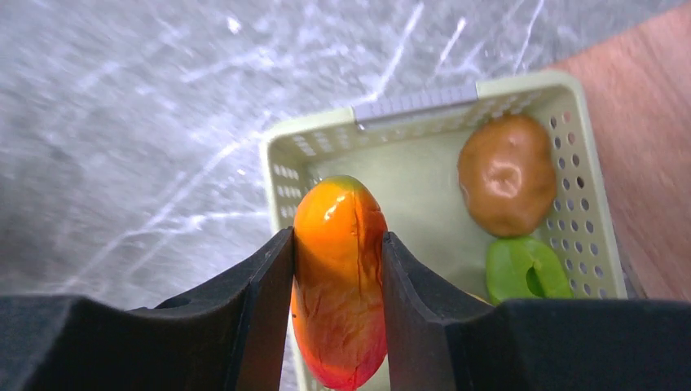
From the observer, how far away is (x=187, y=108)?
32.3 centimetres

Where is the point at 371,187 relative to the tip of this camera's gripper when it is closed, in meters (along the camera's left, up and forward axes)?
(-0.022, 0.024, 0.158)

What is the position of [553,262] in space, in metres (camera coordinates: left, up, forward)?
(-0.147, -0.050, 0.255)

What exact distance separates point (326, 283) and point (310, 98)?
220mm

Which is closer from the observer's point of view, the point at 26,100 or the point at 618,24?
the point at 618,24

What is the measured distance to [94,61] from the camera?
33.0 centimetres

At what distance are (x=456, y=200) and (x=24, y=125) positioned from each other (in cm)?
40.8

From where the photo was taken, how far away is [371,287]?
13.7 cm

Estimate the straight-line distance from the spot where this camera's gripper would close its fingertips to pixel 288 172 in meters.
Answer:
0.12

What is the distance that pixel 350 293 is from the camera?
0.13 meters

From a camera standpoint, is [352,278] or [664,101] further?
[664,101]

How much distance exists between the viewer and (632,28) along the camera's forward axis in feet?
0.95

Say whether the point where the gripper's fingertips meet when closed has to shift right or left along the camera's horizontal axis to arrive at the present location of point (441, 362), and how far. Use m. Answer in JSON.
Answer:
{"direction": "right", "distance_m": 0.019}

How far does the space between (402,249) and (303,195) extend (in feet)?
0.58

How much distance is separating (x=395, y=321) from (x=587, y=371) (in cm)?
6.7

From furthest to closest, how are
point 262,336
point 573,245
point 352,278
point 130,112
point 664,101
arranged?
1. point 130,112
2. point 664,101
3. point 573,245
4. point 352,278
5. point 262,336

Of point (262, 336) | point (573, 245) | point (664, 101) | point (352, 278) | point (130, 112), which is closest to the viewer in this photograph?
point (262, 336)

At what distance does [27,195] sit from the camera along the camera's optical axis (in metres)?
0.33

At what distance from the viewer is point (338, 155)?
0.31 metres

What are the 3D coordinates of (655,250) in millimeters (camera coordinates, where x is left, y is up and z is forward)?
(-244, -46, 281)

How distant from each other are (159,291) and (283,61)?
236 mm

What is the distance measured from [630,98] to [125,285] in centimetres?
46.4

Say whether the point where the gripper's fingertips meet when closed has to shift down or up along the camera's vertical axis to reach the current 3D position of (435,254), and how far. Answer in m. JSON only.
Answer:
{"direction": "down", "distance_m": 0.033}

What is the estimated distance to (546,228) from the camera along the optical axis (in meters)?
0.27

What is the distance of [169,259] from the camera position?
1.042 feet

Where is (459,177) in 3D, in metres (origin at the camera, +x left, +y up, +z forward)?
(-0.085, 0.012, 0.278)

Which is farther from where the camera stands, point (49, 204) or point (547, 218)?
point (49, 204)
